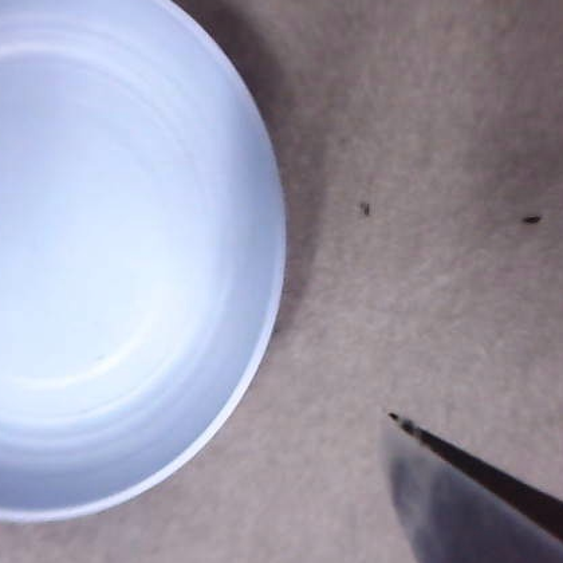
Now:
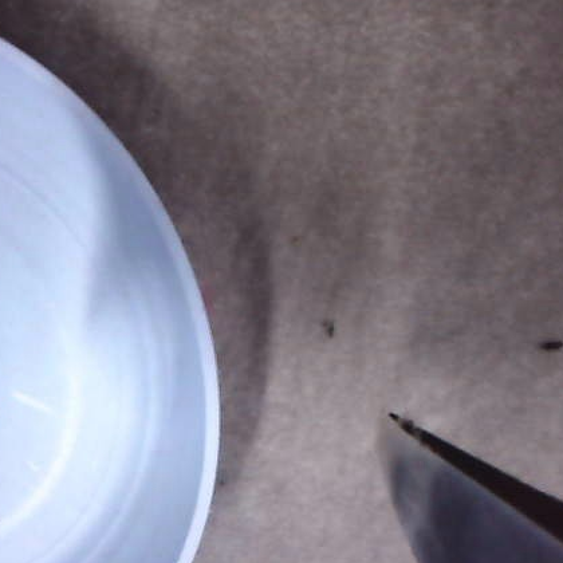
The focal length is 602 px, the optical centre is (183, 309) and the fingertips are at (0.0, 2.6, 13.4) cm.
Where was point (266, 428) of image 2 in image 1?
[313, 287]
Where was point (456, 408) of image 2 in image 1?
[458, 268]
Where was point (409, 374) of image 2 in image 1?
[425, 243]
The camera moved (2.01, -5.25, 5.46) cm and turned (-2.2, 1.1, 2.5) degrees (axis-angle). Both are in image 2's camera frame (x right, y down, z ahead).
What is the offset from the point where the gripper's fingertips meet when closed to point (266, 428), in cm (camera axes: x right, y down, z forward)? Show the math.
In image 1: (313, 287)
Lens distortion: small
Corrected for the turn = (313, 287) rotated by (2.2, -1.1, -2.5) degrees = (300, 259)
Disparity in y = 259 - 428 = -169 px
Pixels from centre = 259 - 309 = -50 px
Depth = (focal length * move down - pixels from centre * move ahead) / disparity = (602 * (-5.25) - (-50) * 5.46) / (-169) = (-3160.5 - (-273)) / (-169) = -2887.5 / (-169) = 17.1 cm
Right of the camera = (x - centre x) * depth / focal length = (266 - 183) * 17.1 / 602 = 2.4 cm
Down from the camera = (y - centre y) * depth / focal length = (428 - 309) * 17.1 / 602 = 3.4 cm
Offset = (right, down, depth) - fingertips = (2.4, 3.4, 17.1) - (0.0, 2.6, 13.4) = (2.4, 0.8, 3.7) cm
If I closed now, would that point be between the fingertips? no
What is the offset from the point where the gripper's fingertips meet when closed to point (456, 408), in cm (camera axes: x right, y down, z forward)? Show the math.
In image 1: (458, 268)
Lens distortion: small
Corrected for the turn = (458, 268) rotated by (2.2, -1.1, -2.5) degrees = (443, 233)
Disparity in y = 233 - 408 = -175 px
Pixels from centre = 233 - 309 = -76 px
Depth = (focal length * move down - pixels from centre * move ahead) / disparity = (602 * (-5.25) - (-76) * 5.46) / (-175) = (-3160.5 - (-414.96)) / (-175) = -2745.54 / (-175) = 15.7 cm
Right of the camera = (x - centre x) * depth / focal length = (456 - 183) * 15.7 / 602 = 7.1 cm
Down from the camera = (y - centre y) * depth / focal length = (408 - 309) * 15.7 / 602 = 2.6 cm
Offset = (right, down, depth) - fingertips = (7.1, 2.6, 15.7) - (0.0, 2.6, 13.4) = (7.1, 0.0, 2.3) cm
If I closed now, would that point be between the fingertips? no
